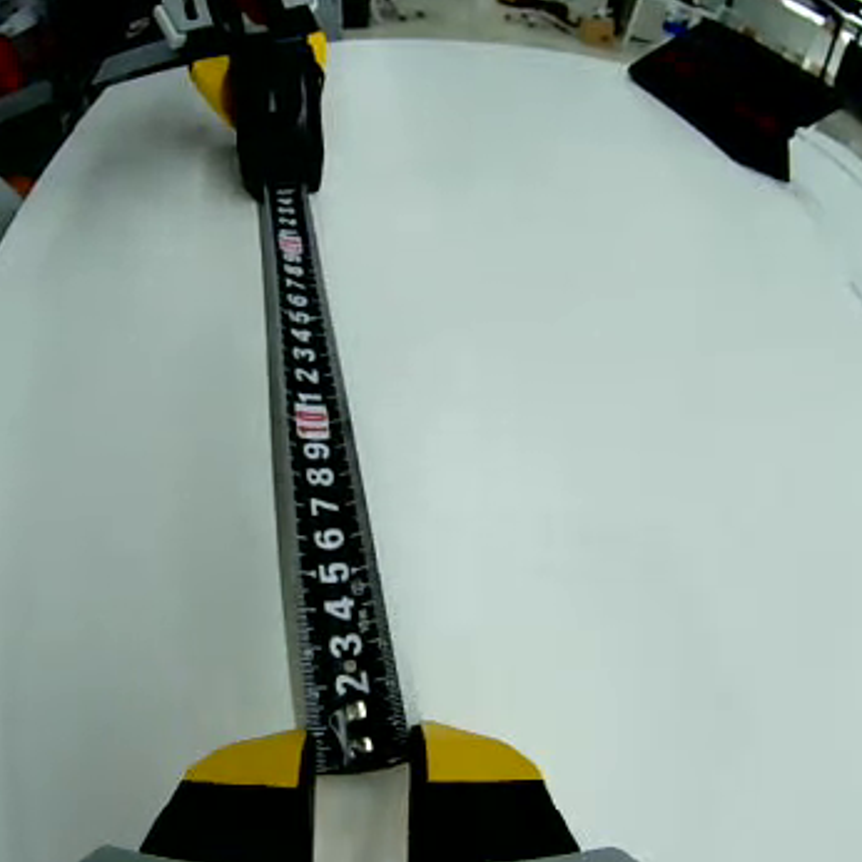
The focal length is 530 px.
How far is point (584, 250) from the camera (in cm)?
22.1
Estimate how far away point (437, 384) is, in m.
0.180
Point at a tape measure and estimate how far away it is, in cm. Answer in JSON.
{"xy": [352, 711], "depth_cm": 11.9}
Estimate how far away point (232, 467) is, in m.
0.165
